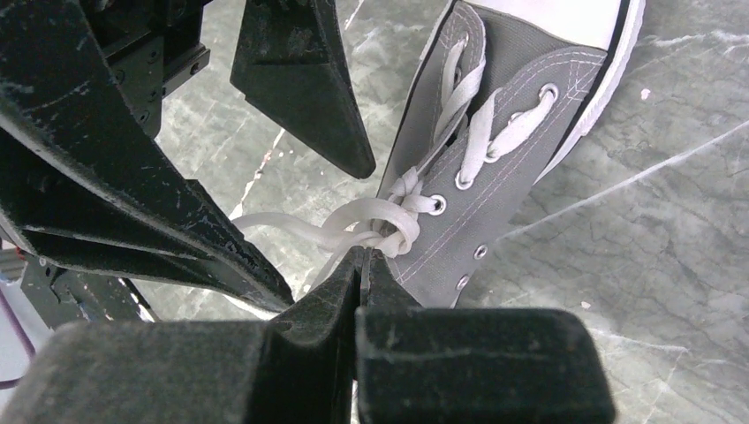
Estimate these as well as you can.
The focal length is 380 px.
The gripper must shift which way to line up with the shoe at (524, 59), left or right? Right.
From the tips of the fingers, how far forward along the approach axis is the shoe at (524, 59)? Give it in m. About 0.068 m.
